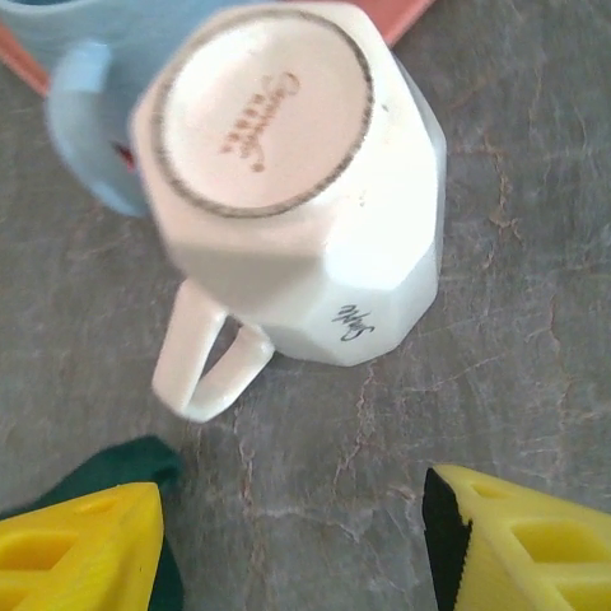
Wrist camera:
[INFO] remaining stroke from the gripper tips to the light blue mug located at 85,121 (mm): 95
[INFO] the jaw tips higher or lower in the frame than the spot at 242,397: lower
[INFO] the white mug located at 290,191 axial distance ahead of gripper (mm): 26
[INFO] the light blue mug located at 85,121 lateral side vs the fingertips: left
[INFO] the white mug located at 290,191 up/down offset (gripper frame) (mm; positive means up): +50
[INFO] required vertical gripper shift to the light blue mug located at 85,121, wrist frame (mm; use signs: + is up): +56
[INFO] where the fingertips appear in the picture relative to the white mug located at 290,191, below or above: below
